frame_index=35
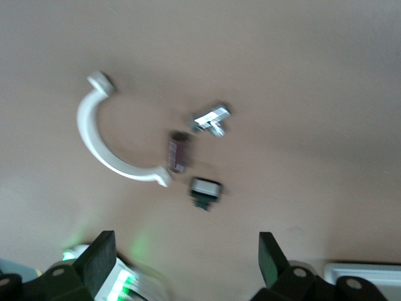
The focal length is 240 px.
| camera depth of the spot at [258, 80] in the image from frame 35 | 12.1 inches |
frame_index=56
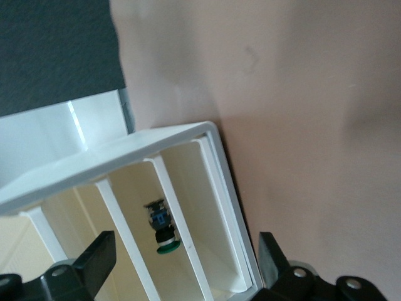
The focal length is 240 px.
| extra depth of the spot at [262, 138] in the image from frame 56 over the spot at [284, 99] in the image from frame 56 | 1.8 inches |
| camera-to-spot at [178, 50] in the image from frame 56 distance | 13.8 inches |
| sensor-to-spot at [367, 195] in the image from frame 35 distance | 14.6 inches |
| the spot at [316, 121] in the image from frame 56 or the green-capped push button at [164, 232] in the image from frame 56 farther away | The green-capped push button at [164, 232] in the image from frame 56 |
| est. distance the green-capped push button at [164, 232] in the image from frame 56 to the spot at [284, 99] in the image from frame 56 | 10.3 inches |
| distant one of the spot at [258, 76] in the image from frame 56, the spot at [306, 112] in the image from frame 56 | The spot at [258, 76] in the image from frame 56 |
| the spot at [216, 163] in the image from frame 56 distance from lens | 13.0 inches |
